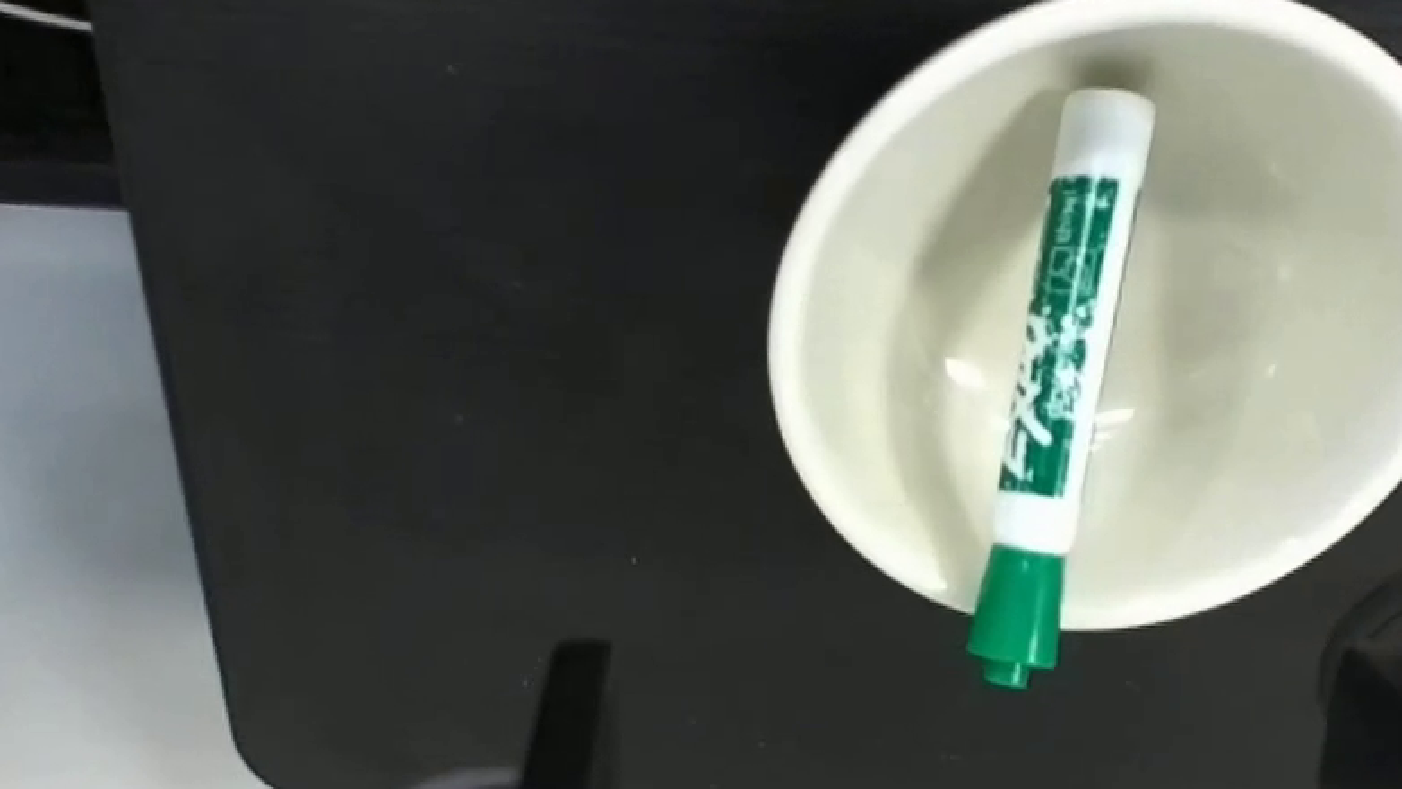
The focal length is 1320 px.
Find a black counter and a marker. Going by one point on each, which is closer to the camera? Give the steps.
Black counter: at (458, 343), depth ≈ 31.6 cm
Marker: at (1067, 359), depth ≈ 24.5 cm
Comparison: 24.5 < 31.6
Closer: marker
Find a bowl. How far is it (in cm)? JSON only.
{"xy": [1302, 251], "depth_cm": 26.4}
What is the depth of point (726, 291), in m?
0.31
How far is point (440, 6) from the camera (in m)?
0.28
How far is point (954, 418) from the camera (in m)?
0.29
